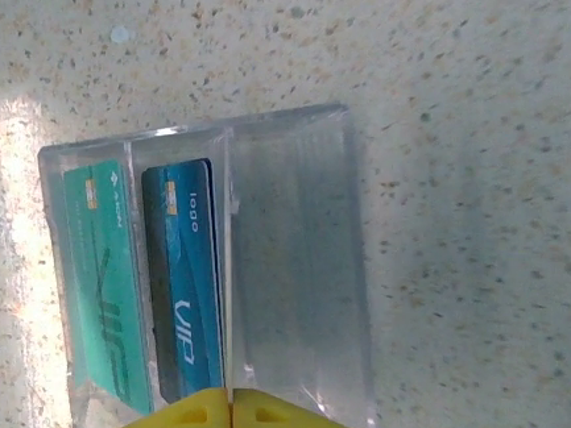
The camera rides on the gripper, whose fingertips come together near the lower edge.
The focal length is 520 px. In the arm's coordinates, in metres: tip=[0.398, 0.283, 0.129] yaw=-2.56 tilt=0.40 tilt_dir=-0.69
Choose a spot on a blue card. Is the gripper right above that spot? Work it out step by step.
Blue card: pixel (186, 283)
Spot straight below the gripper: (267, 288)
Error right in the picture ~ -0.024 m
Error up in the picture ~ 0.010 m
Picture right, in the arm's axes = (cos(yaw), sin(yaw)) = (cos(-2.56), sin(-2.56)) = (-0.836, -0.549)
Picture up, in the arm's axes = (-sin(yaw), cos(yaw)) = (0.549, -0.836)
Move = error right * picture right + error up * picture up = -0.024 * (-0.836, -0.549) + 0.010 * (0.549, -0.836) = (0.026, 0.005) m
Target = tip + move = (0.398, 0.283) + (0.026, 0.005) = (0.424, 0.288) m
Length of the move = sqrt(0.026**2 + 0.005**2) = 0.026 m
Lined up (within 0.02 m)? 0.026 >= 0.02, so no
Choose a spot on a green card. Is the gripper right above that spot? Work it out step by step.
Green card: pixel (108, 299)
Spot straight below the gripper: (267, 288)
Error right in the picture ~ -0.054 m
Error up in the picture ~ 0.001 m
Picture right, in the arm's axes = (cos(yaw), sin(yaw)) = (cos(-2.56), sin(-2.56)) = (-0.836, -0.549)
Picture up, in the arm's axes = (-sin(yaw), cos(yaw)) = (0.549, -0.836)
Move = error right * picture right + error up * picture up = -0.054 * (-0.836, -0.549) + 0.001 * (0.549, -0.836) = (0.046, 0.029) m
Target = tip + move = (0.398, 0.283) + (0.046, 0.029) = (0.444, 0.312) m
Length of the move = sqrt(0.046**2 + 0.029**2) = 0.054 m
Lined up (within 0.02 m)? 0.054 >= 0.02, so no
